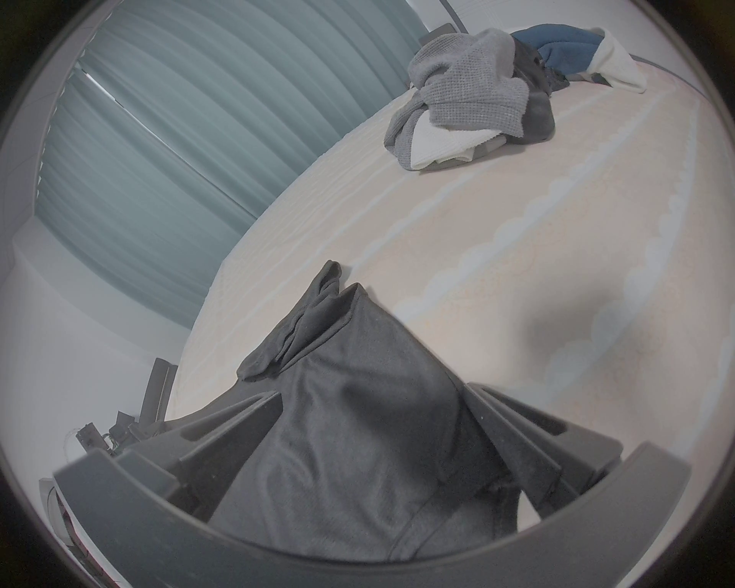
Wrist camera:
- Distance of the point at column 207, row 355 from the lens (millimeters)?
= 365
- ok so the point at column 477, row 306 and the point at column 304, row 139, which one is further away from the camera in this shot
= point at column 304, row 139
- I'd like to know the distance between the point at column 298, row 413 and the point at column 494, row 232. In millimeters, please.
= 179
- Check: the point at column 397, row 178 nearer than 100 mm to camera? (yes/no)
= no
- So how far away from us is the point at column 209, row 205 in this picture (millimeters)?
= 1073
